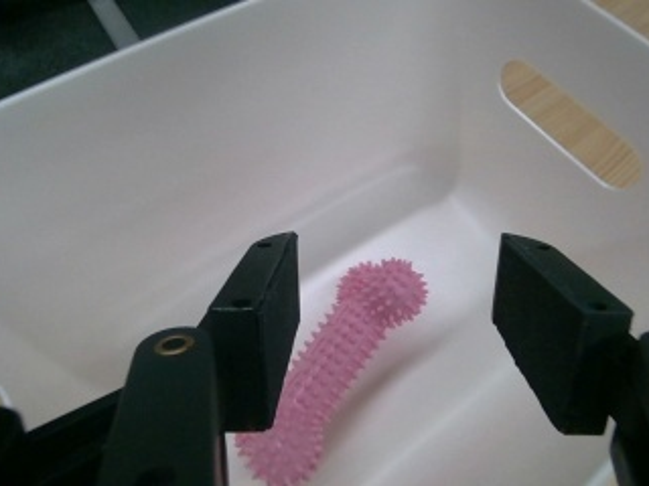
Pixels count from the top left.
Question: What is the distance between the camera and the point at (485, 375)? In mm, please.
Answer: 236 mm

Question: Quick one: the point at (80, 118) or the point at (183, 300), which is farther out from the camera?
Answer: The point at (183, 300)

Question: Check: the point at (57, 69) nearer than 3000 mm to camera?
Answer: Yes

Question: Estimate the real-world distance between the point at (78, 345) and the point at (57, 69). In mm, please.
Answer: 1369 mm

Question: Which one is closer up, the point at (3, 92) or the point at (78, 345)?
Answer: The point at (78, 345)

